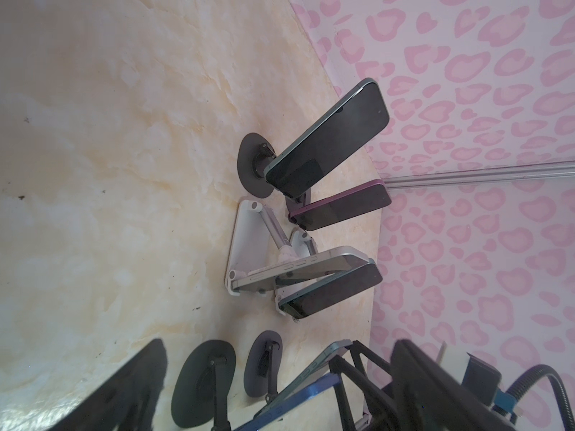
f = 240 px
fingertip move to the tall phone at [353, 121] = 84 millimeters to the right; 56 millimeters up; 212 millimeters forward
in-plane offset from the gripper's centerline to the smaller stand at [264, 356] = 17 millimeters to the left; 240 millimeters down
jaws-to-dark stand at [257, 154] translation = 25 millimeters to the left; 7 millimeters up; 276 millimeters forward
